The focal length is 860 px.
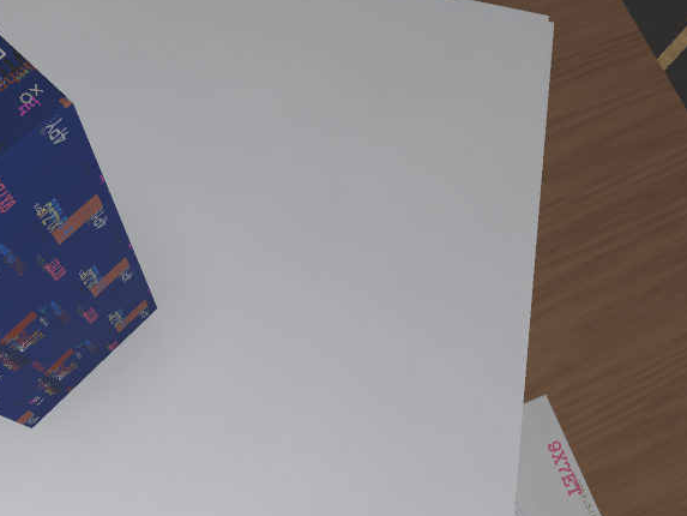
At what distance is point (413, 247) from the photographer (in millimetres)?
427

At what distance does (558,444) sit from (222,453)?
31.7 centimetres

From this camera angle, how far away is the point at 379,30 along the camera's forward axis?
46.0cm

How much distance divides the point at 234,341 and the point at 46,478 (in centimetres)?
10.0

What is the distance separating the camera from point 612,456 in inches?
27.70

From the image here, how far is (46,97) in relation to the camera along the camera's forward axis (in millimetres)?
201

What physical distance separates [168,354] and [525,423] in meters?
0.32

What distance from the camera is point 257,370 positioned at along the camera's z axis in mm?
401

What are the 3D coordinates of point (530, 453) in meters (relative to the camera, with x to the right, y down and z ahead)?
(0.135, 0.141, 0.617)

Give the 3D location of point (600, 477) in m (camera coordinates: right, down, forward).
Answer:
(0.210, 0.179, 0.698)

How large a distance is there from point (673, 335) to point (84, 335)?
55.7 cm

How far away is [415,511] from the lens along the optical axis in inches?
15.38

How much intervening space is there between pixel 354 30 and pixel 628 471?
17.59 inches

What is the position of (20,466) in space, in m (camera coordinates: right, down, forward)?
(-0.140, 0.090, 0.378)

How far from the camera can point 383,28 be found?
0.46m

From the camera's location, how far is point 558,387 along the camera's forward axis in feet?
2.35

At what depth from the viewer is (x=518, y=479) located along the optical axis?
0.61 meters

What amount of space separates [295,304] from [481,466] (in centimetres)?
11.6
